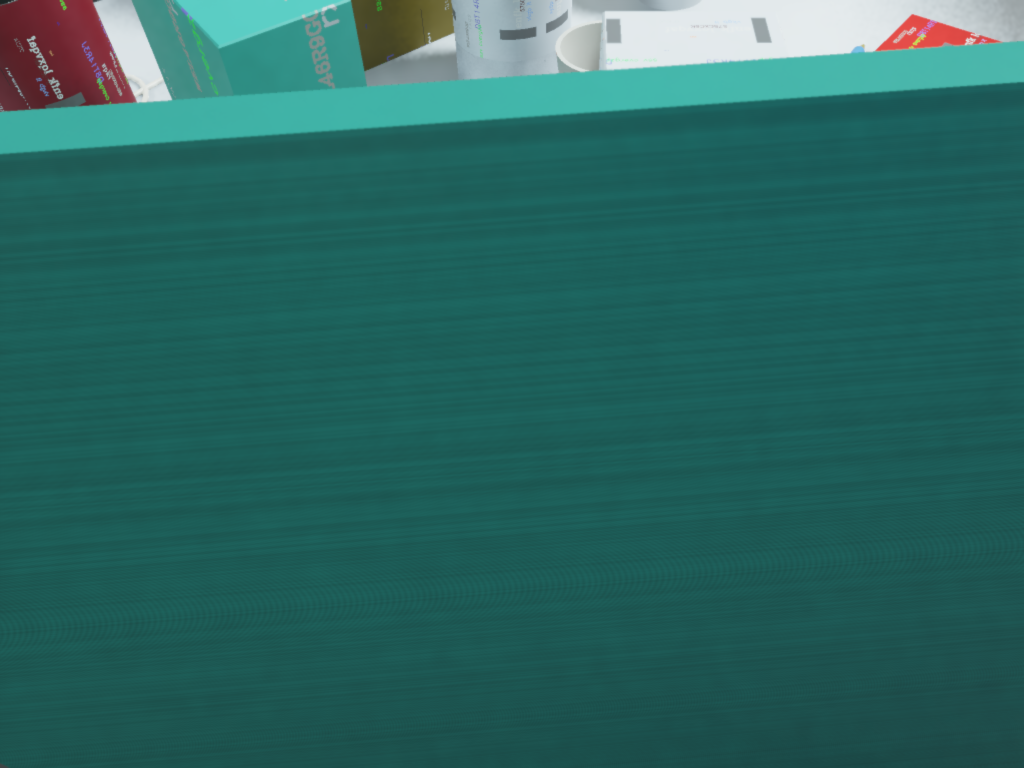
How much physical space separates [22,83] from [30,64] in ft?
0.042

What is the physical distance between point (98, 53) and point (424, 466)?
337mm

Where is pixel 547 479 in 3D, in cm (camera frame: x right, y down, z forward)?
(1.6, 4.3, 36.9)

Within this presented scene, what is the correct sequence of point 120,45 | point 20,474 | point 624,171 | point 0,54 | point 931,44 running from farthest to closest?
point 120,45 → point 931,44 → point 0,54 → point 20,474 → point 624,171

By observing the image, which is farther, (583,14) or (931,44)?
(583,14)

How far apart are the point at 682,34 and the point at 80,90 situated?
1.218ft

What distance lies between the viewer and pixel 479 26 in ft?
1.895

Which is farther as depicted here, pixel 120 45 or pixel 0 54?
pixel 120 45

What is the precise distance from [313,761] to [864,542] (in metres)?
0.511

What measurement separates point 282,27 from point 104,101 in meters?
0.225

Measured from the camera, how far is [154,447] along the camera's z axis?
328mm

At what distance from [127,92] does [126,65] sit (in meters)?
0.195

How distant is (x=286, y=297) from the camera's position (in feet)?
0.879

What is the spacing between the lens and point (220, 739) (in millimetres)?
641

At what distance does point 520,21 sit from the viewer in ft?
1.865

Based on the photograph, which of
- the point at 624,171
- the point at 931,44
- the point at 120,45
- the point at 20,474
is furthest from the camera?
the point at 120,45

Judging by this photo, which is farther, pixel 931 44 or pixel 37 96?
pixel 931 44

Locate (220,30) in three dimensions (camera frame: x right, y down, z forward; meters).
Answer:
(-0.118, -0.143, 0.332)

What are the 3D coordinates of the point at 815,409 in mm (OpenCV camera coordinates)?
(126, 11, 341)

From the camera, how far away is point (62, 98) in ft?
1.565

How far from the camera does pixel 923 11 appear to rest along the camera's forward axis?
2.270 ft

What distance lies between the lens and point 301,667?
531 millimetres

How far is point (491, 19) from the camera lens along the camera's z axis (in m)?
0.569
